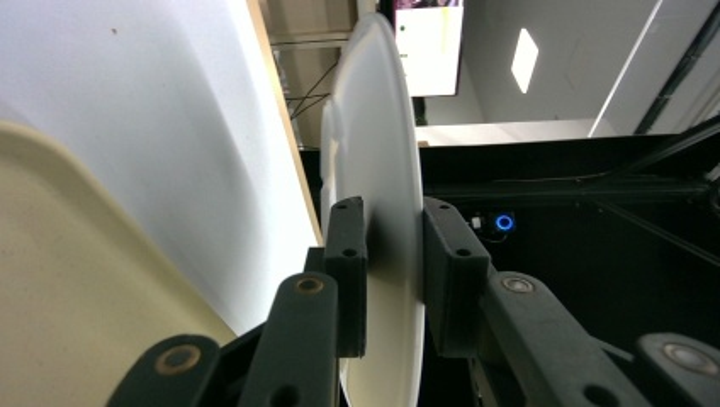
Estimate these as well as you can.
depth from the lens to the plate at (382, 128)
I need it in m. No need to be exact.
0.1 m.
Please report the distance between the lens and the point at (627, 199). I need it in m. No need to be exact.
1.3 m.
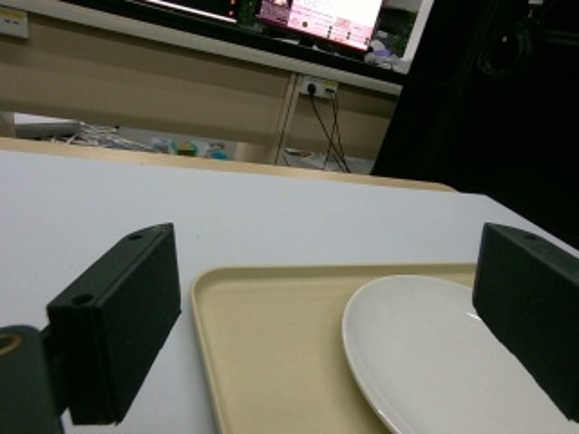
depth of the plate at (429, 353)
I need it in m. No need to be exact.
0.3 m.
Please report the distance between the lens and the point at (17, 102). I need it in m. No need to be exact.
1.2 m.
